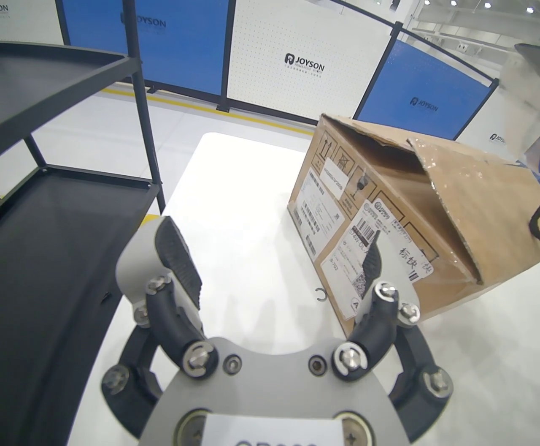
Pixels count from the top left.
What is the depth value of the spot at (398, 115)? around 90.7in
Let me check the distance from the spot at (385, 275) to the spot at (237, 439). around 3.0in
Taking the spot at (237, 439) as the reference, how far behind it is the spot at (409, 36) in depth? around 66.6in
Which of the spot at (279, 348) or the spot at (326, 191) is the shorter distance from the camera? the spot at (279, 348)
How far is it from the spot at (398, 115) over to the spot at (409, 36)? around 30.8in
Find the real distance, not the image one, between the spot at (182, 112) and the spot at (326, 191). around 85.5in
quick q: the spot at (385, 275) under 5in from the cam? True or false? true
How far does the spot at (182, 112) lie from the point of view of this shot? around 75.1in
